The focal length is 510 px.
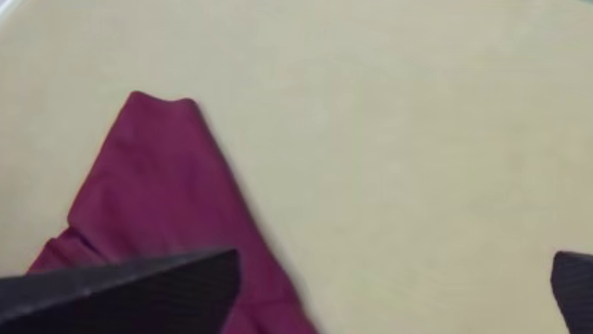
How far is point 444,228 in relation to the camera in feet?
0.879

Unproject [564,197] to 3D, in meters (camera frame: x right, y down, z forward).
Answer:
(0.146, 0.019, 0.253)

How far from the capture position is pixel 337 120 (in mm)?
329

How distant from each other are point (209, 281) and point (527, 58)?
11.40 inches

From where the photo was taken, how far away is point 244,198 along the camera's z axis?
319mm

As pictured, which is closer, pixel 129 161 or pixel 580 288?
pixel 580 288

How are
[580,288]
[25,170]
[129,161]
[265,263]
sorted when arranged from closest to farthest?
[580,288], [265,263], [129,161], [25,170]

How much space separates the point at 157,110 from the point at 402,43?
0.629 feet

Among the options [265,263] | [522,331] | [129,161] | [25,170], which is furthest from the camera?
[25,170]

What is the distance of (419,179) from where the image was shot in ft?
0.947

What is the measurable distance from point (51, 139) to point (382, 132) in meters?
0.292

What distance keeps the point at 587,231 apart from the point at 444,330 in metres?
0.094

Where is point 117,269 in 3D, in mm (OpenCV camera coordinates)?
(-29, 16, 76)

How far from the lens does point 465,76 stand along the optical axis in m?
0.317

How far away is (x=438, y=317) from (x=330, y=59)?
198mm

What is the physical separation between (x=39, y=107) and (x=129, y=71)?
0.358ft

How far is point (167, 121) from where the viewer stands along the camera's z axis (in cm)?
37.1

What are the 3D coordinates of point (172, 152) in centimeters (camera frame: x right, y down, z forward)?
(-8.8, -0.9, 35.3)

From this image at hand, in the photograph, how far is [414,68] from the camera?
1.092 ft

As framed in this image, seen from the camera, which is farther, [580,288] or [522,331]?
[522,331]

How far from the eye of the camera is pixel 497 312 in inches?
9.21

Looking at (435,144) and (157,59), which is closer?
(435,144)

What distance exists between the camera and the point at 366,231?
0.924 ft
